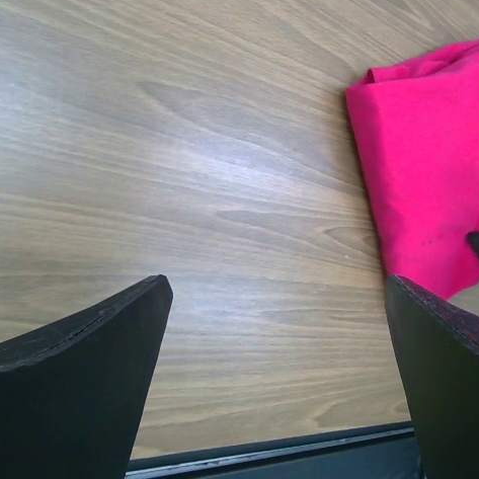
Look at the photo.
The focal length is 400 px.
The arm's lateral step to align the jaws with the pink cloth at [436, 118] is 13.0 cm right.
